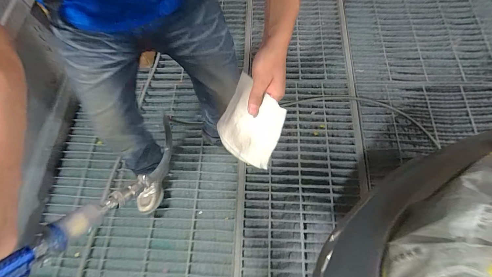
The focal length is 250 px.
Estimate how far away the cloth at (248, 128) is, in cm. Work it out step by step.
Edge pixels: (268, 94), (237, 158)
Physical size ~ 12.1 cm
Size in the image = sqrt((268 - 237)**2 + (158 - 94)**2) = 71 px
Depth = focal length * physical size / size in the image = 250 * 12.1 / 71 = 42.6 cm
